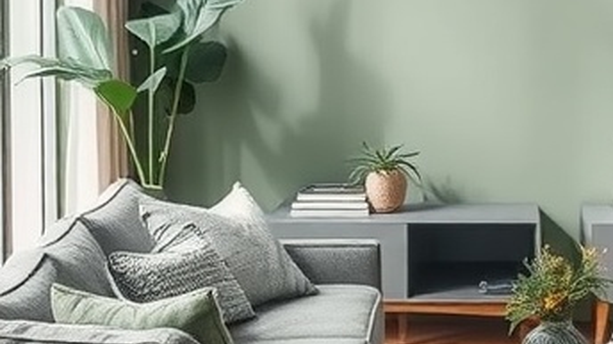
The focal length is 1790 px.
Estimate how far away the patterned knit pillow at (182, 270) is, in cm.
435.9
